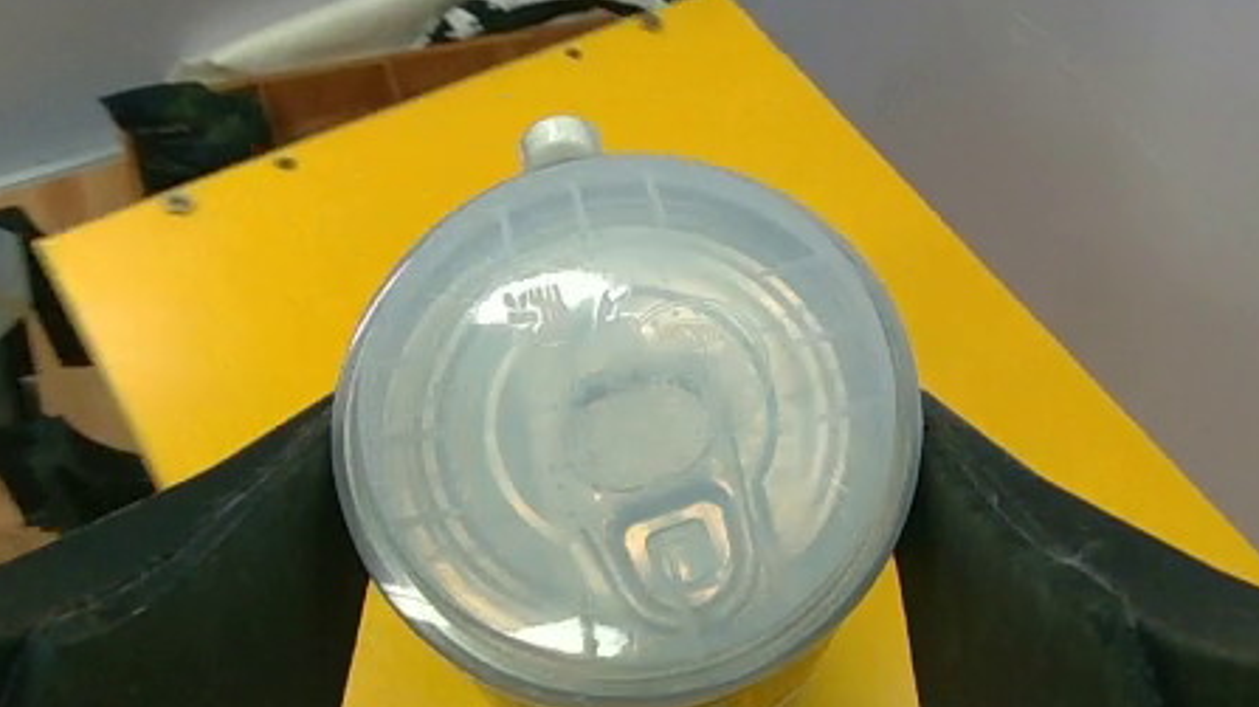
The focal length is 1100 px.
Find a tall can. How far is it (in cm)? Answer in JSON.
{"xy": [626, 398], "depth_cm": 11.4}
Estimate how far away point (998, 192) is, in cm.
67.1
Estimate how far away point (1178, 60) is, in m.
0.531
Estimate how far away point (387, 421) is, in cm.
11.5
